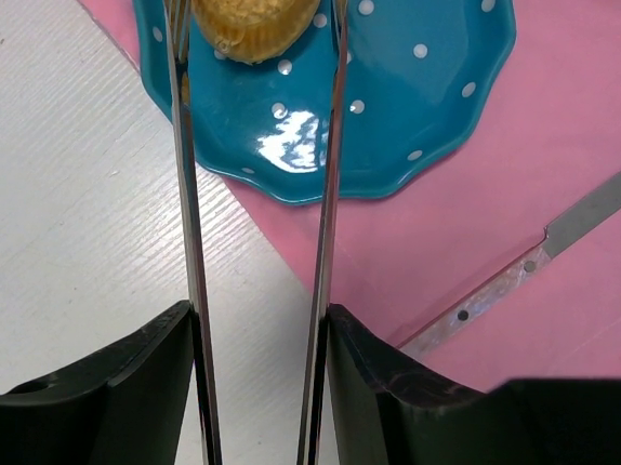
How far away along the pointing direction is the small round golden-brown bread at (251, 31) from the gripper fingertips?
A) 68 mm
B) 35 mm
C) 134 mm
C) 134 mm
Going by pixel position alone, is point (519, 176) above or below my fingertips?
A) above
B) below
A) above
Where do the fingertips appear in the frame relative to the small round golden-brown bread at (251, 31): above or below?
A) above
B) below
B) below
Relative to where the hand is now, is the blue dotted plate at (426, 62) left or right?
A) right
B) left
A) right
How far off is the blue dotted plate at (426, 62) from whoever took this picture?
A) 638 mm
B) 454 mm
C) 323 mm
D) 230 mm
D) 230 mm
